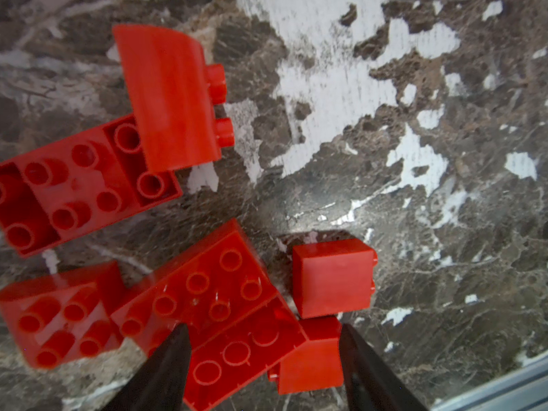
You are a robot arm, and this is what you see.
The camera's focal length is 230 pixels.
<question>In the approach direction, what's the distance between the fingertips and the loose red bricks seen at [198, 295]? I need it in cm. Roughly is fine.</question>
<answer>approx. 1 cm</answer>
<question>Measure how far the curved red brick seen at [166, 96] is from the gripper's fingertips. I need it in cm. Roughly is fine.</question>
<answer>approx. 9 cm</answer>
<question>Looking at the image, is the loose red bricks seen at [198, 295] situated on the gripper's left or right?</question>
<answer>left</answer>
